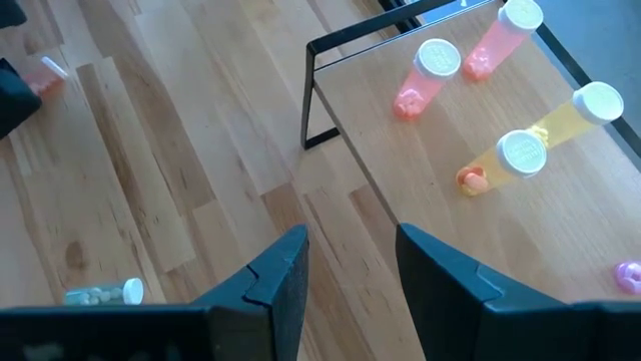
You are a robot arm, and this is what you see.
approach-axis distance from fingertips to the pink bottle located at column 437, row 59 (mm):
116
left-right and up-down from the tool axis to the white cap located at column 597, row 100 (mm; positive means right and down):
[+156, -32]
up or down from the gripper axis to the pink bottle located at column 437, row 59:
up
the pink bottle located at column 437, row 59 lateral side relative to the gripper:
right
